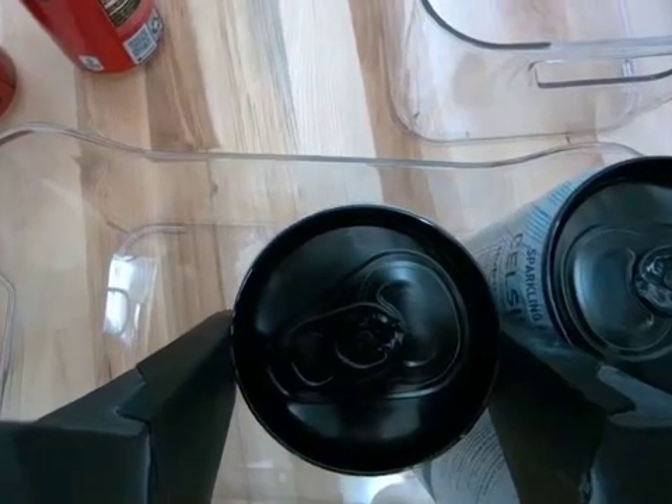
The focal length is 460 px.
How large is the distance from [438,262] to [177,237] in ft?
0.653

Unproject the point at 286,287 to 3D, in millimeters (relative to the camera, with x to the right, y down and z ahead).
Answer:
(-10, 7, 92)

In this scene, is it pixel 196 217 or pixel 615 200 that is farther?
pixel 196 217

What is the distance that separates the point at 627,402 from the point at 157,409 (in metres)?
0.066

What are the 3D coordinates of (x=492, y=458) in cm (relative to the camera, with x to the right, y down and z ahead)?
(4.6, 6.1, 13.7)

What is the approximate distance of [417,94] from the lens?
0.924 ft

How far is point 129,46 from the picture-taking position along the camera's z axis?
246 mm

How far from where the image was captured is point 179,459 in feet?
0.232

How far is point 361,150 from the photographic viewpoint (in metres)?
0.273

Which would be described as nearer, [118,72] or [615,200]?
[615,200]

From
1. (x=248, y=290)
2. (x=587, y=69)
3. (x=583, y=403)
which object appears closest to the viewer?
(x=583, y=403)

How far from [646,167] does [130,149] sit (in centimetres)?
25.4

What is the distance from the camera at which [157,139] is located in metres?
0.268

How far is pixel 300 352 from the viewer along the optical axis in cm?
8.9

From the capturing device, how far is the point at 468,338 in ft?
0.305

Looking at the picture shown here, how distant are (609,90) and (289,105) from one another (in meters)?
0.197

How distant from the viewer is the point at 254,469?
0.235m

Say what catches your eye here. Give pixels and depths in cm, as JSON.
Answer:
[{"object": "silver-grey soda can", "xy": [361, 343], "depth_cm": 8.9}]
